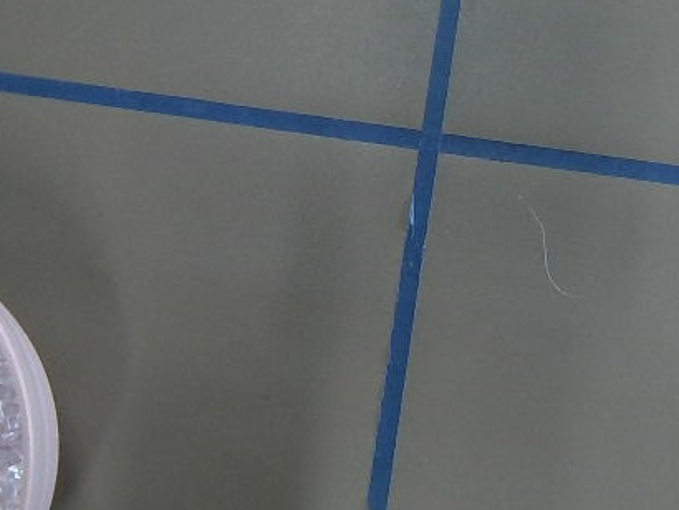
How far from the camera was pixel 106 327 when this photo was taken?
38.6 centimetres

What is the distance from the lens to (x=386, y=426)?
370mm

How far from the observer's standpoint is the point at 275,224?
0.390 m

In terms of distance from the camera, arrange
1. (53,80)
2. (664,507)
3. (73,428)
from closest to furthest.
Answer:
(664,507) → (73,428) → (53,80)

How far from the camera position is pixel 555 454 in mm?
362

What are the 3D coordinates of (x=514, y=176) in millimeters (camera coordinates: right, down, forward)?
(89, -40, 386)

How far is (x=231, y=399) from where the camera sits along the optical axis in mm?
377

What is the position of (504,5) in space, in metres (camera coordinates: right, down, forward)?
(0.086, -0.130, 0.401)

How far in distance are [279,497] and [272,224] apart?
13.5cm

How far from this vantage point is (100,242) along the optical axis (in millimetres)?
394

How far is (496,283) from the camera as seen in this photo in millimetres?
378

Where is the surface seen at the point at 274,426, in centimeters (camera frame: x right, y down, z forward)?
(-3.2, 8.4, 37.3)

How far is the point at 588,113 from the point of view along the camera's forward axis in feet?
1.276

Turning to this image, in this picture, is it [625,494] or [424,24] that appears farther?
[424,24]

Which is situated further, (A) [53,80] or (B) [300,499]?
(A) [53,80]

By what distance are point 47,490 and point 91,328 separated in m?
0.095

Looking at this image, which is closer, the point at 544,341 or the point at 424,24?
the point at 544,341

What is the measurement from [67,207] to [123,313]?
0.203 ft

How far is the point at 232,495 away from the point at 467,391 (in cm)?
12.5

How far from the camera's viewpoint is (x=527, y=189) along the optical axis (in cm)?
38.5

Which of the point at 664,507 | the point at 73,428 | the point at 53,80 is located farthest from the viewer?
the point at 53,80

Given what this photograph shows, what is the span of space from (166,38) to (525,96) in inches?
7.40

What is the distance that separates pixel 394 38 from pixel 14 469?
0.275 metres
